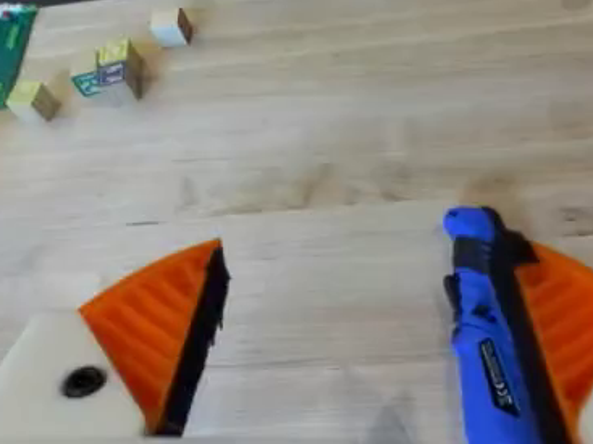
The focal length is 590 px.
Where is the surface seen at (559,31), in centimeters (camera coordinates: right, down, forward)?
(25.1, -18.2, 54.1)

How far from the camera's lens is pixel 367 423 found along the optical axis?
16.52 inches

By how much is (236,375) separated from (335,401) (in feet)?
0.263

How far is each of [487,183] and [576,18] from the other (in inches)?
8.03

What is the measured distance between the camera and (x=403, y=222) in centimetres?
48.7

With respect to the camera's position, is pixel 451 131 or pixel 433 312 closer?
pixel 433 312

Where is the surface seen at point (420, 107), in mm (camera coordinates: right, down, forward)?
(115, -106, 538)

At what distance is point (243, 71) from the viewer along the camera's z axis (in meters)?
0.611

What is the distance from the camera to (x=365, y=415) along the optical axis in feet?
1.386

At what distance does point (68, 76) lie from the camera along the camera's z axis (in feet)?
2.189

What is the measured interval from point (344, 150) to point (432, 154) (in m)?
0.079

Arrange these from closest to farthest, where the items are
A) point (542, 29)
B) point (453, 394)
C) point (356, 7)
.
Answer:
1. point (453, 394)
2. point (542, 29)
3. point (356, 7)

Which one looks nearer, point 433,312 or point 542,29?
point 433,312

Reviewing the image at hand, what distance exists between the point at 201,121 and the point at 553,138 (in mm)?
331

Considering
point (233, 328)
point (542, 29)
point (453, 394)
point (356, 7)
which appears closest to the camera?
point (453, 394)

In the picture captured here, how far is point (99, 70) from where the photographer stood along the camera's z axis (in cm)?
61.6

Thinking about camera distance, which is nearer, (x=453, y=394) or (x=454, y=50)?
(x=453, y=394)

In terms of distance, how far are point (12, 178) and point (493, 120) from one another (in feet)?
1.543

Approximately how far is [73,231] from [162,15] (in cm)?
24.9

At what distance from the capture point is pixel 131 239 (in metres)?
0.544

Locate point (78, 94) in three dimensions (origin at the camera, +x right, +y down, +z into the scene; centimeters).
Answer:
(-23.1, -13.6, 65.0)

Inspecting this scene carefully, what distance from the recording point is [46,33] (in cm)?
71.2

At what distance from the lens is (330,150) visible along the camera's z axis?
1.769ft
